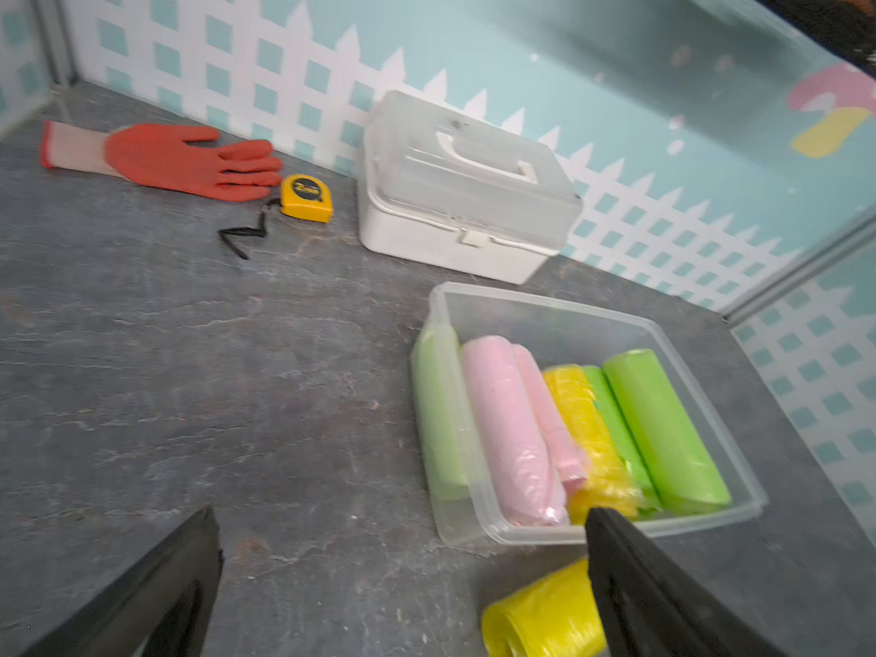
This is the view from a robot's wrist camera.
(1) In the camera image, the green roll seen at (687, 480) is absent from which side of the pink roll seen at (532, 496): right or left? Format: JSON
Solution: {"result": "left"}
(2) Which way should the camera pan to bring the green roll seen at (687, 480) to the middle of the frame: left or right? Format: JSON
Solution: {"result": "right"}
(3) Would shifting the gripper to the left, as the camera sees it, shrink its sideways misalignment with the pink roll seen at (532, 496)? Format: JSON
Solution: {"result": "no"}
